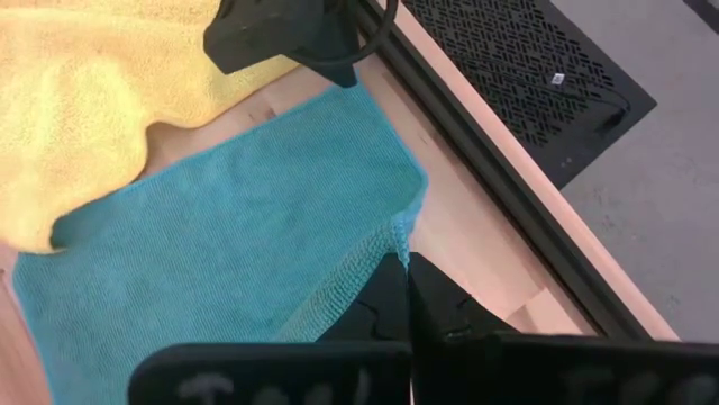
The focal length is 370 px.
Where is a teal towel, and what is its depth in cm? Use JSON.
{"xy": [226, 253], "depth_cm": 26.3}
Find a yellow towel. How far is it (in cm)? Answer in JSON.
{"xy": [108, 71], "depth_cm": 28.4}
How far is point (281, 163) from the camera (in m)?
0.277
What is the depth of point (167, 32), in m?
0.296
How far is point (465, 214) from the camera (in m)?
0.271
